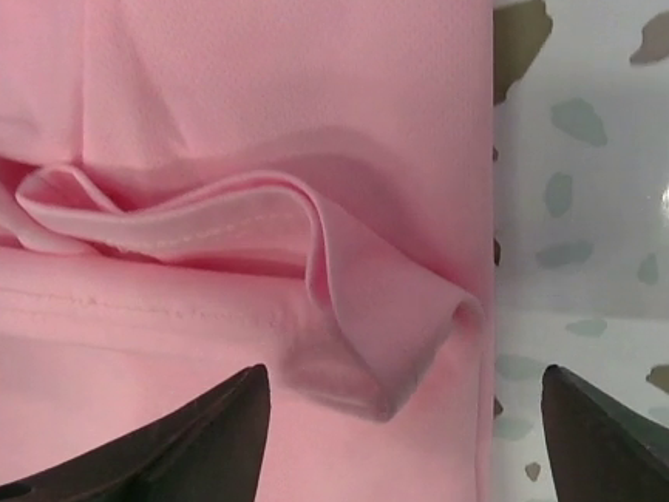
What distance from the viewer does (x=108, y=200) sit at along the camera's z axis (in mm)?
163

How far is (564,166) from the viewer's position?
5.58 inches

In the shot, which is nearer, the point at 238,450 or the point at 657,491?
the point at 657,491

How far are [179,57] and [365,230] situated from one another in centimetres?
6.3

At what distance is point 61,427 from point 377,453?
0.413 ft

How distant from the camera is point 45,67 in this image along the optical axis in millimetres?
169

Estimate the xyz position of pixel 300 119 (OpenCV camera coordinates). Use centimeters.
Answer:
(-0.8, -3.3, 15.8)

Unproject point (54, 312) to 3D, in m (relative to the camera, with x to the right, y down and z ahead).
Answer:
(-0.077, 0.018, 0.178)

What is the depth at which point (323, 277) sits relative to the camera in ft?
0.47

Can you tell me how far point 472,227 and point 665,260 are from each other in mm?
49

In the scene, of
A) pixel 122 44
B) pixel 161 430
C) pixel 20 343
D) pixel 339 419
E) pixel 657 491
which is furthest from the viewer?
pixel 20 343

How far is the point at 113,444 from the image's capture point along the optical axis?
3.84 inches

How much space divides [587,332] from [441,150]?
65 millimetres

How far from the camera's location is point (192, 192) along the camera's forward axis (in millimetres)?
154

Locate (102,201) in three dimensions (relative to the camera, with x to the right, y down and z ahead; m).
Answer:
(-0.057, -0.012, 0.161)

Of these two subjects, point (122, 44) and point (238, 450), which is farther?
point (122, 44)

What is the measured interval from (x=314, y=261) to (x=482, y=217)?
0.145 feet

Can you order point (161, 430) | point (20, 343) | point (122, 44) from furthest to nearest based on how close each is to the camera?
point (20, 343) → point (122, 44) → point (161, 430)

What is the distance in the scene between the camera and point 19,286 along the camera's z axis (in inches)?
7.08

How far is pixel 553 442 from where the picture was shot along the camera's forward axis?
128 mm

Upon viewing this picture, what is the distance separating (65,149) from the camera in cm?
17.1

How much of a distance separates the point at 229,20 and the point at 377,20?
36mm

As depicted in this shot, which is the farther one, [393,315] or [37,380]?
[37,380]
